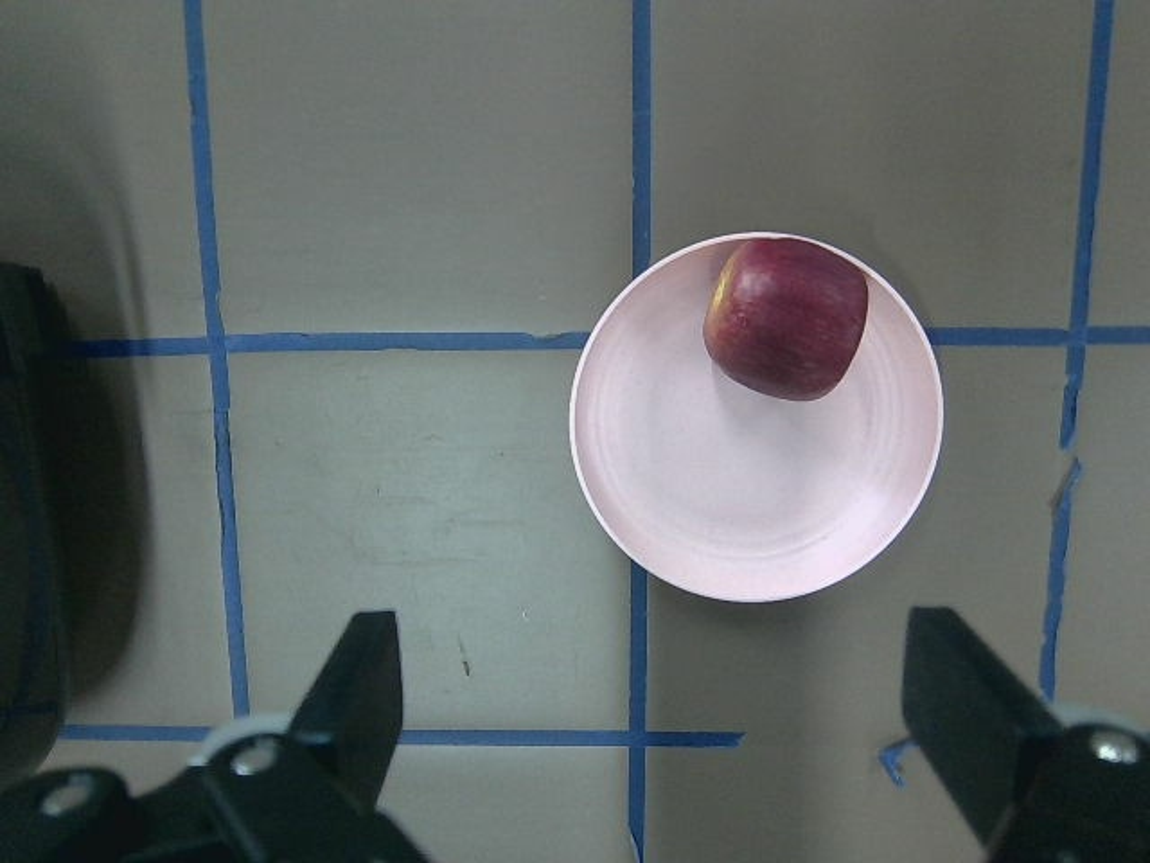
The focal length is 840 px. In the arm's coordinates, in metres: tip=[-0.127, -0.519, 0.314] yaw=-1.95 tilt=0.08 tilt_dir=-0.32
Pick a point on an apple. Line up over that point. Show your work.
Apple: at (784, 322)
Going straight down, the gripper lands at: (626, 425)
Offset right in the picture: about 0.072 m
Offset up in the picture: about 0.056 m
Picture right, in the arm's axes = (cos(yaw), sin(yaw)) = (cos(-1.95), sin(-1.95)) = (-0.370, -0.929)
Picture up, in the arm's axes = (-sin(yaw), cos(yaw)) = (0.929, -0.370)
Move = offset right * picture right + offset up * picture up = 0.072 * (-0.370, -0.929) + 0.056 * (0.929, -0.370) = (0.025, -0.088) m
Goal = tip + move = (-0.127, -0.519) + (0.025, -0.088) = (-0.102, -0.607) m
Distance to move = sqrt(0.025^2 + (-0.088)^2) = 0.091 m
Lined up to begin with (within 0.02 m)? 0.091 >= 0.02, so no
